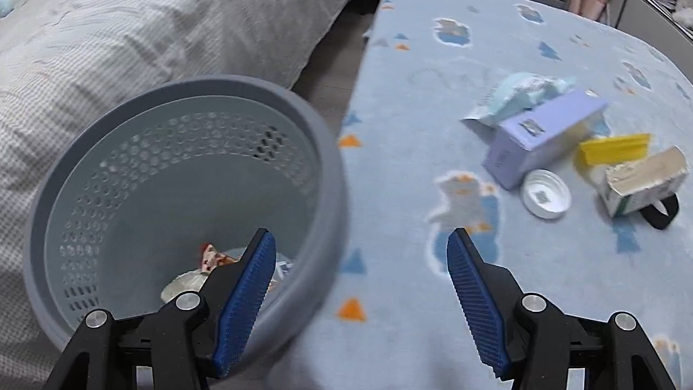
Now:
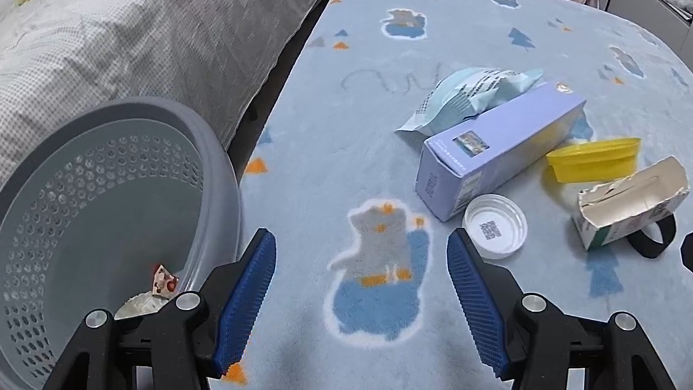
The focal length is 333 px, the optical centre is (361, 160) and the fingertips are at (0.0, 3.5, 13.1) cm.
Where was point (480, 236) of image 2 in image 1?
[535, 200]
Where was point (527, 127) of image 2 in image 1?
[567, 120]
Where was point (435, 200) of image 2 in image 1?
[503, 171]
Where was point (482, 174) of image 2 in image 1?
[539, 151]
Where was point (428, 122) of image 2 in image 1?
[495, 111]
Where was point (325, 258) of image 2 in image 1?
[422, 214]
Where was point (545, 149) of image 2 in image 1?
[576, 141]
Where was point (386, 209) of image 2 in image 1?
[464, 179]
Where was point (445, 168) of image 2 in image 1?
[516, 144]
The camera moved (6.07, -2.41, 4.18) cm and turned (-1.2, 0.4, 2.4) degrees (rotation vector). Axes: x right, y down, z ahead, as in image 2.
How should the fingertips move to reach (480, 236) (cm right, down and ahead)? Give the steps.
In image 1: (535, 200)
Lens distortion: too large to triangulate
Depth by eye ≈ 18.5 cm
Right of the camera ≈ 7.1 cm
Down from the camera ≈ 4.5 cm
From the fingertips = (right, down, depth) - fingertips = (7.1, 4.5, 18.5) - (0.0, 3.5, 13.1) = (7.1, 1.0, 5.4) cm
Is that point where the fingertips would close? no
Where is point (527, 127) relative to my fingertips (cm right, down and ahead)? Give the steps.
In image 1: (567, 120)
Lens distortion: too large to triangulate
Depth by eye ≈ 18.7 cm
Right of the camera ≈ 10.3 cm
Down from the camera ≈ -2.0 cm
From the fingertips = (right, down, depth) - fingertips = (10.3, -2.0, 18.7) - (0.0, 3.5, 13.1) = (10.3, -5.5, 5.6) cm
Is that point where the fingertips would close? no
